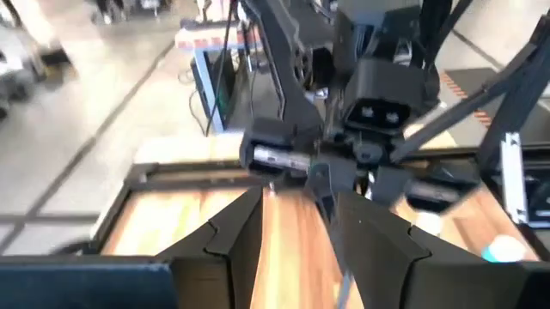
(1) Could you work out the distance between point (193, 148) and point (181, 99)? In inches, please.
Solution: About 85.9 inches
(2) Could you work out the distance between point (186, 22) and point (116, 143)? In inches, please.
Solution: About 49.5 inches
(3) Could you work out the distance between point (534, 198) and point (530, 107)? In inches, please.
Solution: About 6.7 inches
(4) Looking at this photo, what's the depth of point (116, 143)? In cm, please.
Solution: About 224.3 centimeters
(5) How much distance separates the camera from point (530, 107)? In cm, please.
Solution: About 43.8 centimeters
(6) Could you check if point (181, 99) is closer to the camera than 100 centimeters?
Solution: No
